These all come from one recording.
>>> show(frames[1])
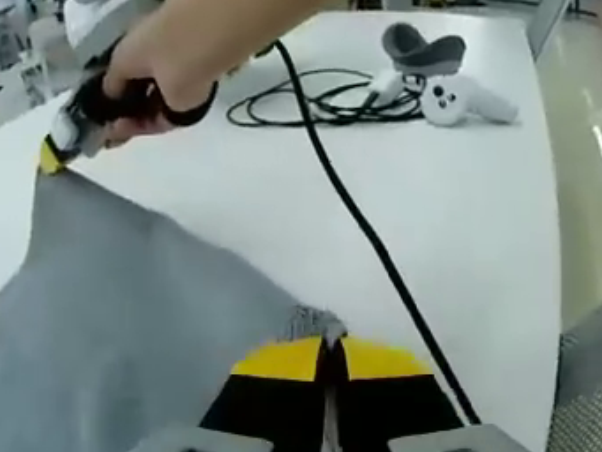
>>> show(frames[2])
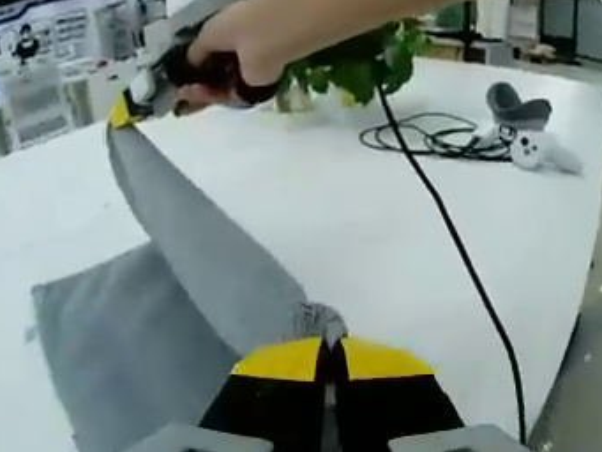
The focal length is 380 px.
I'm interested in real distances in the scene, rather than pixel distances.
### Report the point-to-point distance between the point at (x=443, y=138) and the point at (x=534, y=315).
47.3cm

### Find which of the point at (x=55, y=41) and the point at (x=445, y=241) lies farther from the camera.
The point at (x=55, y=41)

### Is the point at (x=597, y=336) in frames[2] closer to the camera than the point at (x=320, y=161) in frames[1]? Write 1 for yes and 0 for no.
1

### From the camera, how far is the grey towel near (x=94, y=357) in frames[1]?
22.2cm

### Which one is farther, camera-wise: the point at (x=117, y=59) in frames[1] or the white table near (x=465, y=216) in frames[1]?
The white table near (x=465, y=216) in frames[1]

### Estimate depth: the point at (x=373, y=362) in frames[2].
9.7cm

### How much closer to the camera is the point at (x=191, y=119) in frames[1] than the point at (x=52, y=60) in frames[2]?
192.1cm

